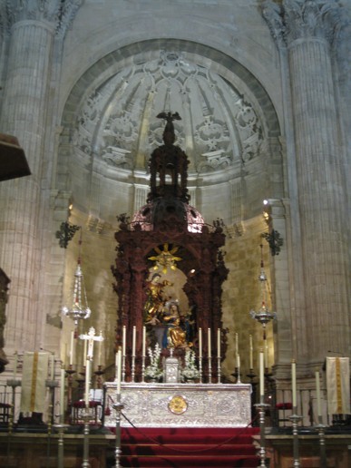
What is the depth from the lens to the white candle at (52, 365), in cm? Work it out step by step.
Edge pixels: (52, 353), (52, 380)
Real size parallel to the image plane ≈ 38.8 cm
Apparent size = 380 − 353 = 27 px
Focal length ≈ 650 px
Distance = focal length × real size ÷ apparent size = 650 × 38.8 ÷ 27 = 934.1 cm
